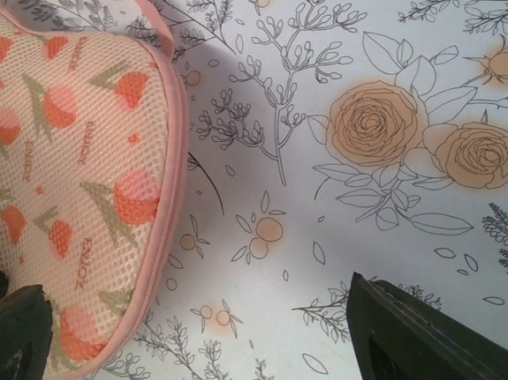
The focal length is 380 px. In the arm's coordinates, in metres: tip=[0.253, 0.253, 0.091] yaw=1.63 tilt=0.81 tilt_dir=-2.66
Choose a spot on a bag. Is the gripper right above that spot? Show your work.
Bag: pixel (21, 124)
Where the gripper would land: (283, 293)
Error right in the image ≈ -0.132 m
Error up in the image ≈ 0.090 m
Image right, in the arm's axes = (cos(yaw), sin(yaw)) = (cos(1.63), sin(1.63)) = (-0.059, 0.998)
Image up, in the arm's axes = (-sin(yaw), cos(yaw)) = (-0.998, -0.059)
Move = error right * image right + error up * image up = -0.132 * (-0.059, 0.998) + 0.090 * (-0.998, -0.059) = (-0.082, -0.137) m
Target = tip + move = (0.253, 0.253) + (-0.082, -0.137) = (0.171, 0.116) m
Length of the move = sqrt((-0.082)^2 + (-0.137)^2) = 0.160 m
Lined up (within 0.02 m)? 0.160 >= 0.02, so no
